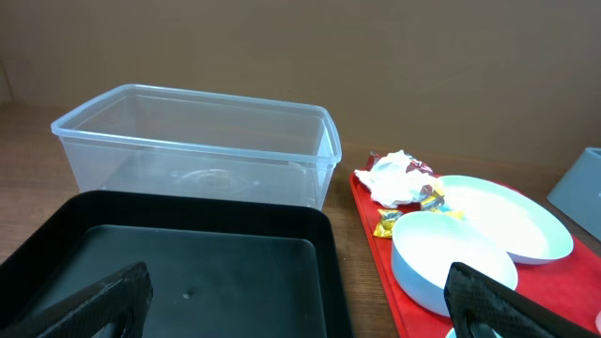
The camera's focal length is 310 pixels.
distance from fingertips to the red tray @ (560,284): 0.405 metres
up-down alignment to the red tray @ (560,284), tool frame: 0.200 metres down
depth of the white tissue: 0.422 metres
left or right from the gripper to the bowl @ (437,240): right
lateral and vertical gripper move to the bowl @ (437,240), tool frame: 0.156 metres right, then 0.154 metres down
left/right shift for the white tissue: 0.131 metres right
